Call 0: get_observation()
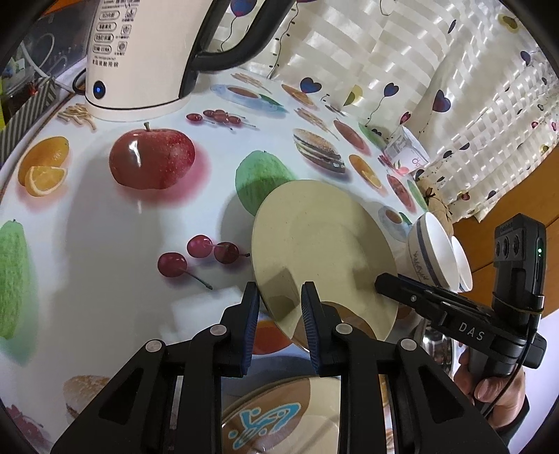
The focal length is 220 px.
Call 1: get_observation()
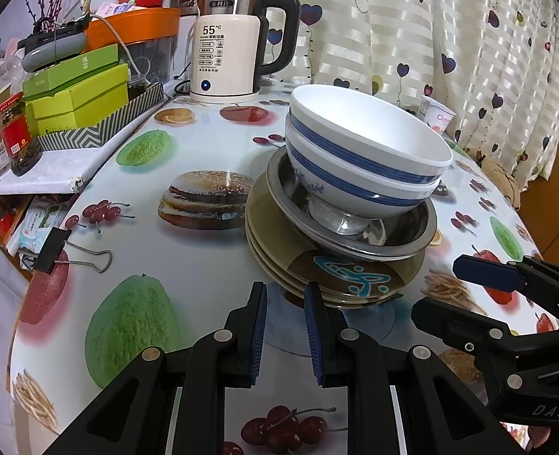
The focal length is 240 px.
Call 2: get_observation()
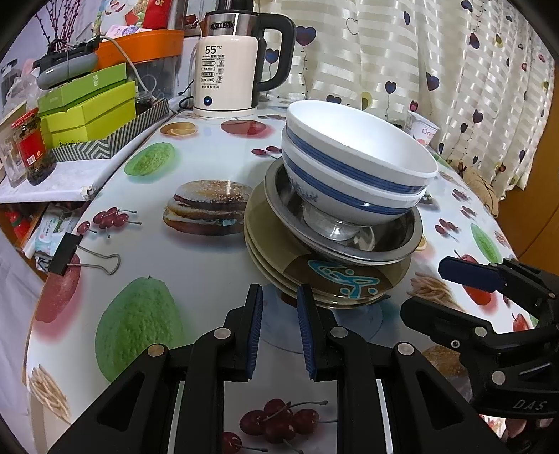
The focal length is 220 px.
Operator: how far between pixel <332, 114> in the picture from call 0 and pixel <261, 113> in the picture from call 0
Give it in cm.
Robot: approx. 22.1 cm
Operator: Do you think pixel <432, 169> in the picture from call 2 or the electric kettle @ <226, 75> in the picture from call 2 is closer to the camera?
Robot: pixel <432, 169> in the picture from call 2
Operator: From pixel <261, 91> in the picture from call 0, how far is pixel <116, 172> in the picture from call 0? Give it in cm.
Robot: approx. 28.2 cm
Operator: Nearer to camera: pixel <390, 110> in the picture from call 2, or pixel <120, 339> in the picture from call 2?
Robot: pixel <120, 339> in the picture from call 2
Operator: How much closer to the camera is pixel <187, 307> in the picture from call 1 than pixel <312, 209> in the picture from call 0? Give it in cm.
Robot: 3.0 cm
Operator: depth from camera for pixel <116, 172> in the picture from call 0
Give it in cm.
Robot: approx. 13.6 cm
